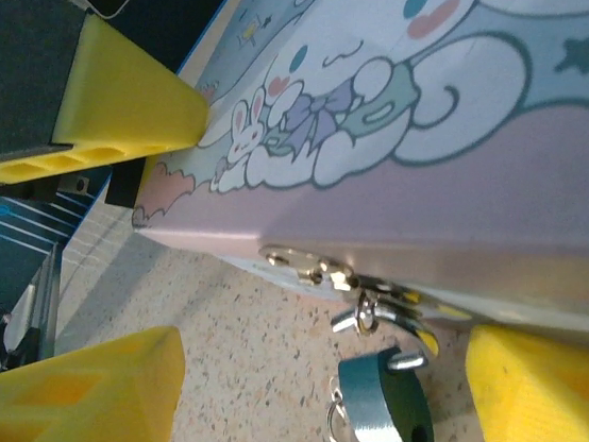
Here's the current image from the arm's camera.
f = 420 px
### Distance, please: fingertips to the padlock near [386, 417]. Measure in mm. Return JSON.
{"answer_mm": 25}

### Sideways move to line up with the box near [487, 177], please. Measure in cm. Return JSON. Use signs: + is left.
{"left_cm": -1.8}

